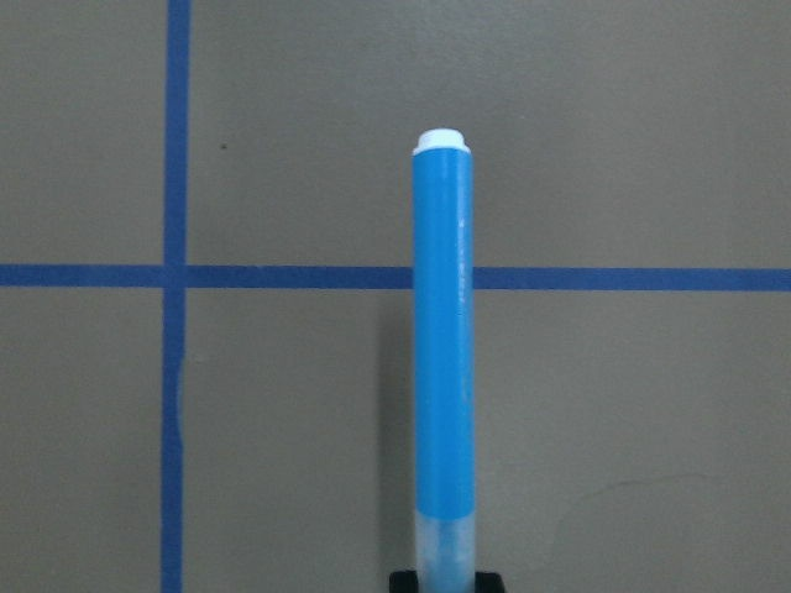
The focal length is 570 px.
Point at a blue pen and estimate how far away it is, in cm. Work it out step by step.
Pixel: (440, 157)
Endpoints: (415, 361), (472, 360)
Span in the image = sqrt((472 - 415)**2 + (361 - 360)**2) = 57 px
Physical span ~ 1.4 cm
Distance from the camera = focal length * physical span / span in the image = 570 * 1.4 / 57 = 14.0 cm
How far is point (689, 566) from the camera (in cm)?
26.5
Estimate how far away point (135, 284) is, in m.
0.26
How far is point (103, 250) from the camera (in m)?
0.25
